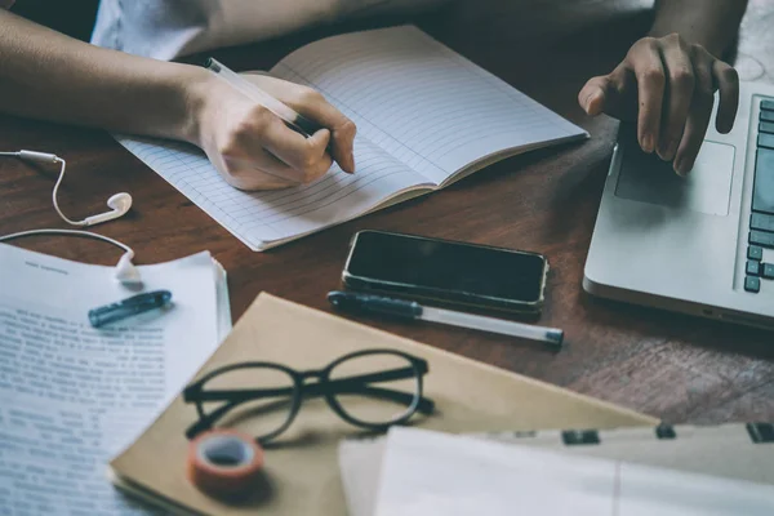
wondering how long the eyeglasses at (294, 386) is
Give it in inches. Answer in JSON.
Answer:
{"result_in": 5.3}
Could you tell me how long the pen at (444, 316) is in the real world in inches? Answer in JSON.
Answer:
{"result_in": 5.9}
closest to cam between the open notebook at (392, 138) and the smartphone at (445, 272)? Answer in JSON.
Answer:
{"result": "smartphone"}
